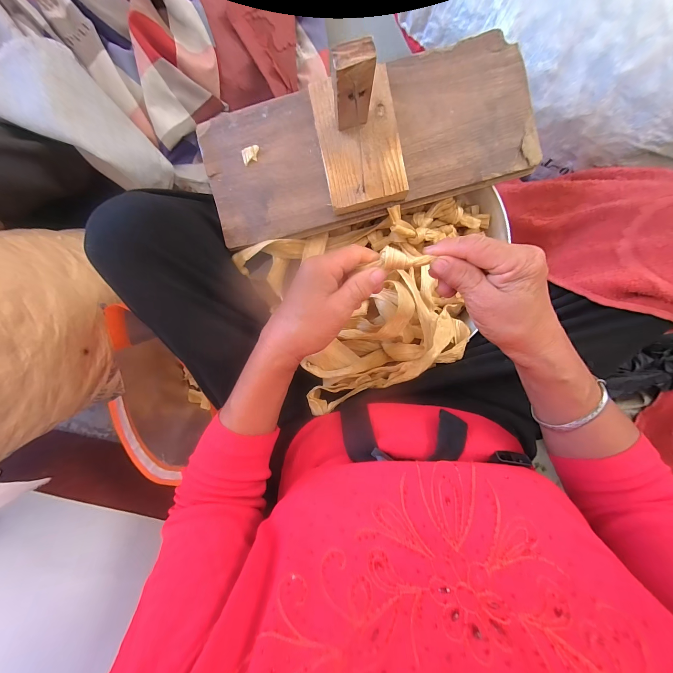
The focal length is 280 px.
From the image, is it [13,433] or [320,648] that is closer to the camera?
[320,648]

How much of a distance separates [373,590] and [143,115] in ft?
2.377

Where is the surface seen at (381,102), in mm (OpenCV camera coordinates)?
(50, -260, 317)

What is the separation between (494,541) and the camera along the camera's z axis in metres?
0.194

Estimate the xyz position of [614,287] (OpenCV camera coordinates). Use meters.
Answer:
(0.302, -0.054, 0.309)

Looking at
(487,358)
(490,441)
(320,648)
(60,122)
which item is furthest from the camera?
(60,122)

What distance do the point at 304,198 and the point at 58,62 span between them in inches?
16.40

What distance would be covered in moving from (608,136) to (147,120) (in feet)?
2.408

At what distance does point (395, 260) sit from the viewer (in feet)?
0.804

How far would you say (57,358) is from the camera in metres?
0.388

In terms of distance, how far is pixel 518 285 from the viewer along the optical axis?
0.710 ft

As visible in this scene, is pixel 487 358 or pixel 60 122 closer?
pixel 487 358

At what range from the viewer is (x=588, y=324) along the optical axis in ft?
1.096

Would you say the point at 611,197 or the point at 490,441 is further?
the point at 611,197

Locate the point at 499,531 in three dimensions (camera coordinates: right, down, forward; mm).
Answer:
(114, 136, 198)

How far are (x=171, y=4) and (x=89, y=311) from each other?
529 millimetres

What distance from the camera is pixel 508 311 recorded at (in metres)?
0.221

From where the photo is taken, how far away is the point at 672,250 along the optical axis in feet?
0.959

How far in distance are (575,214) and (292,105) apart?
0.384 meters

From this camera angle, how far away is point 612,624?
155 mm

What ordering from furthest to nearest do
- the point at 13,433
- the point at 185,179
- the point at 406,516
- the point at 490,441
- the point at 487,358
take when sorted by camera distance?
the point at 185,179, the point at 13,433, the point at 487,358, the point at 490,441, the point at 406,516

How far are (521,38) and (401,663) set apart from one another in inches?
26.95

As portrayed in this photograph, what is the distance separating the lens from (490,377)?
1.109ft
